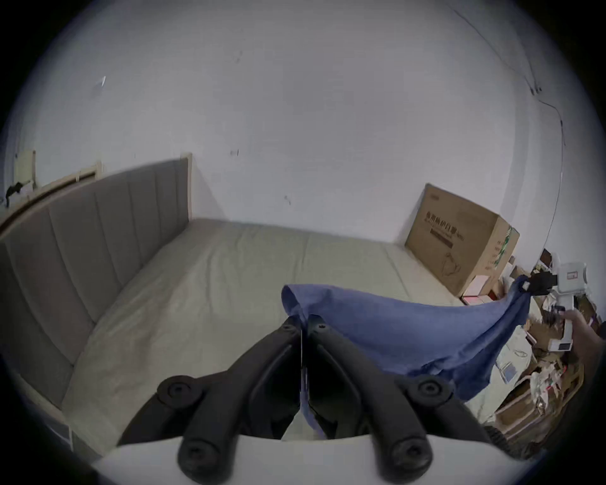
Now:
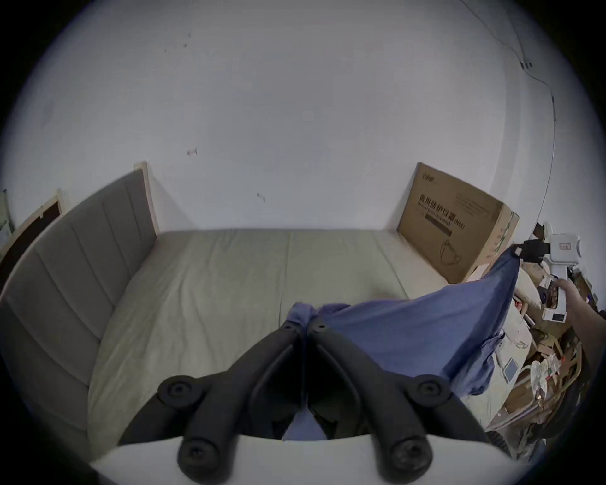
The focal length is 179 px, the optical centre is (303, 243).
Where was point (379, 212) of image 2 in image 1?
[389, 226]
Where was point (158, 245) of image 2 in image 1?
[187, 230]
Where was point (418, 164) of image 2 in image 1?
[427, 185]
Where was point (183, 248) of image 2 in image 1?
[214, 232]
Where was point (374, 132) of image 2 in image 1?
[387, 154]
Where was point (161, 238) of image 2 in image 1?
[192, 224]
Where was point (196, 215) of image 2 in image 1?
[228, 207]
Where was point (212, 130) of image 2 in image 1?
[254, 137]
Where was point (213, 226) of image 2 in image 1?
[241, 219]
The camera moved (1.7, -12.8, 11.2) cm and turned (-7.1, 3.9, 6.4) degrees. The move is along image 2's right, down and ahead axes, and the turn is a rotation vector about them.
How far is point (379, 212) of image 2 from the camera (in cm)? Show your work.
Same point in image 1: (389, 226)
Lens distortion: too large to triangulate
Depth ≈ 105.3 cm
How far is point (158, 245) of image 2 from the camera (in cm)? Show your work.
Same point in image 1: (187, 230)
Lens distortion: too large to triangulate
Depth ≈ 68.1 cm
